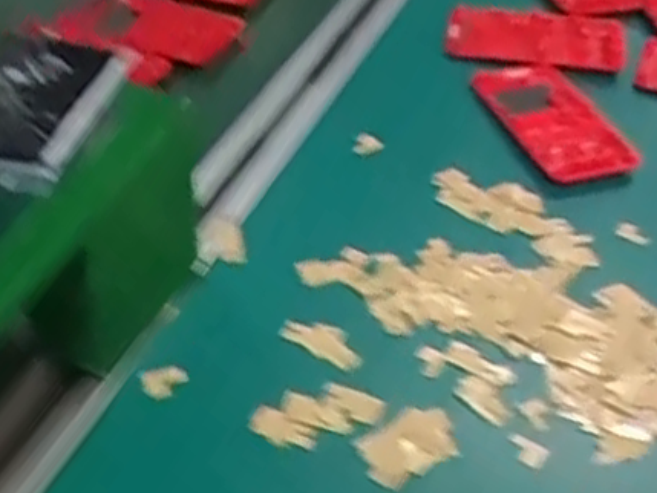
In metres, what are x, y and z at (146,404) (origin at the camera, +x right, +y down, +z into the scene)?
(-0.086, 0.075, 0.483)

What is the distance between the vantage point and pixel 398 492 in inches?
17.84

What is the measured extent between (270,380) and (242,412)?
0.074 feet

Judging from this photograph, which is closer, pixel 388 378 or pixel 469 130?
pixel 388 378

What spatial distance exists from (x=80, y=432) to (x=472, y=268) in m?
0.225

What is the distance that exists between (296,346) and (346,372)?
30mm

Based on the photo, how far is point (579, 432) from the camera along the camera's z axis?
1.584 feet

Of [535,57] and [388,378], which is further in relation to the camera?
[535,57]

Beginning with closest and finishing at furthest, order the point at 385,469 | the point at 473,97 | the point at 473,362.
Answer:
1. the point at 385,469
2. the point at 473,362
3. the point at 473,97

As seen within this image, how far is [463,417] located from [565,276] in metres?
0.121

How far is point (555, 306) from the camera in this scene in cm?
54.2

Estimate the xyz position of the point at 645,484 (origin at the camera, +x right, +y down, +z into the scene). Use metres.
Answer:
(0.147, 0.110, 0.471)

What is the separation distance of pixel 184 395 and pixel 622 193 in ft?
1.000

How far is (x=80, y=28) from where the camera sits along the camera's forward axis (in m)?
0.737

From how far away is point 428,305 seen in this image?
53.4cm

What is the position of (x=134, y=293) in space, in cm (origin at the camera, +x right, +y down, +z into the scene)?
(-9.6, 2.3, 50.4)

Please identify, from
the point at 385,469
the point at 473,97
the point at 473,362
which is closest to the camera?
the point at 385,469

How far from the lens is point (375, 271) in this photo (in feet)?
1.825

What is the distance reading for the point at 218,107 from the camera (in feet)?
2.363

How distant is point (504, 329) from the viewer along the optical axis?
531 mm

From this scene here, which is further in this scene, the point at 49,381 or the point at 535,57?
the point at 535,57

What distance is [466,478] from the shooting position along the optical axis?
460 millimetres

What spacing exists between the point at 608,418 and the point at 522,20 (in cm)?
35.4
